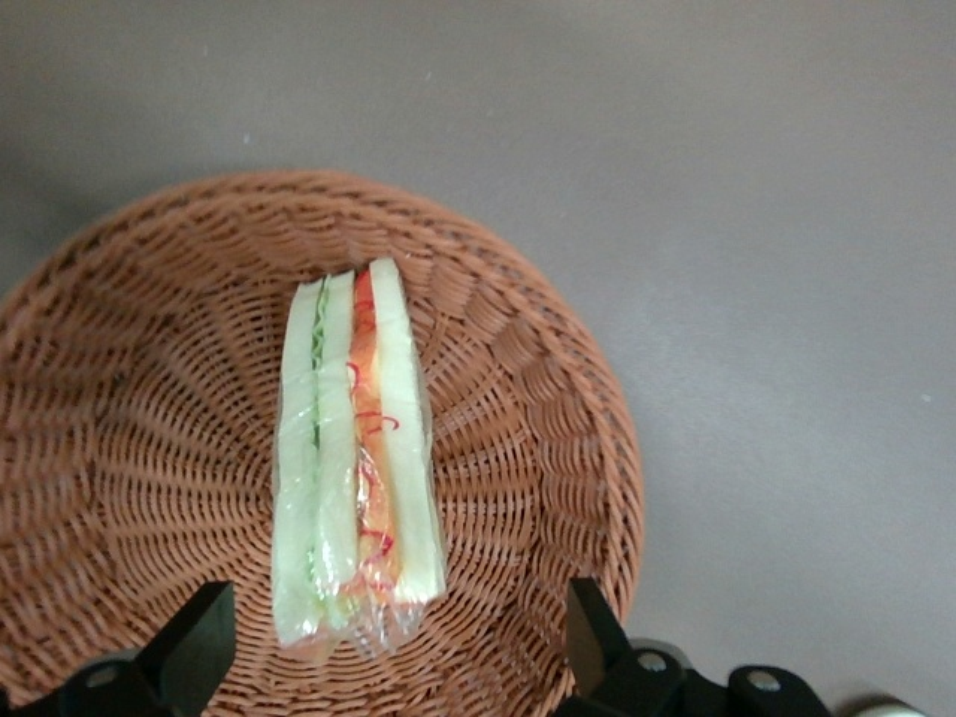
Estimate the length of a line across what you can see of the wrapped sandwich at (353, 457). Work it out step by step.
Physical size ≈ 5.8 cm
Endpoints: (275, 464), (430, 452)
Size in pixels = sqrt((430 - 275)^2 + (464 - 452)^2) = 155 px
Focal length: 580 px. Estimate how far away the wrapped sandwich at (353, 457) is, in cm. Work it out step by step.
Distance from the camera = focal length * physical size / size in pixels = 580 * 5.8 / 155 = 21.7 cm
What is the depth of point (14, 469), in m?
0.233
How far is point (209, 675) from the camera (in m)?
0.130
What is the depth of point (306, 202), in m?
0.226
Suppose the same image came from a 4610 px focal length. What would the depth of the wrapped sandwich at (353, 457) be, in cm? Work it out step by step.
Distance from the camera = focal length * physical size / size in pixels = 4610 * 5.8 / 155 = 172.5 cm
